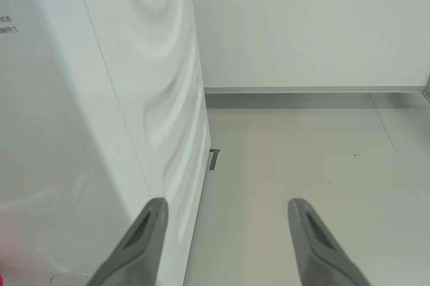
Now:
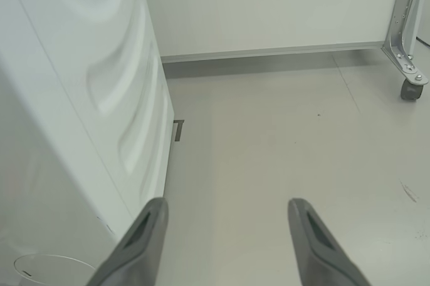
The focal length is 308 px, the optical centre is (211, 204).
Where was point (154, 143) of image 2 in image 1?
[192, 171]
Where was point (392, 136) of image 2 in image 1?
out of view
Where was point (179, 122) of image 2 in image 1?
[215, 151]
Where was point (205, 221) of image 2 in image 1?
[235, 252]
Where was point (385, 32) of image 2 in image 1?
[427, 78]
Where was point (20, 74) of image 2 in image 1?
[91, 109]
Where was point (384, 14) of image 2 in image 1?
[427, 61]
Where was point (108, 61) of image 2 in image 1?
[162, 95]
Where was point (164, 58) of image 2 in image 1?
[207, 89]
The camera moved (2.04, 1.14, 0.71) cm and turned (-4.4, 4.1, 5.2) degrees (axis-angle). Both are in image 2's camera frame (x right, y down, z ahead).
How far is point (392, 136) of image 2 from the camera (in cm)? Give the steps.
Same point in image 1: out of view, so can't triangulate
Depth by eye: about 69.4 cm
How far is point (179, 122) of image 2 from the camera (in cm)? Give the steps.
Same point in image 1: (215, 151)
Lens distortion: small
Corrected for the turn = (215, 151) rotated by (4.4, -4.1, -5.2) degrees = (187, 127)
Shift in x = 187 - 179 = 8 px, too small to triangulate
Depth by eye: about 82.9 cm
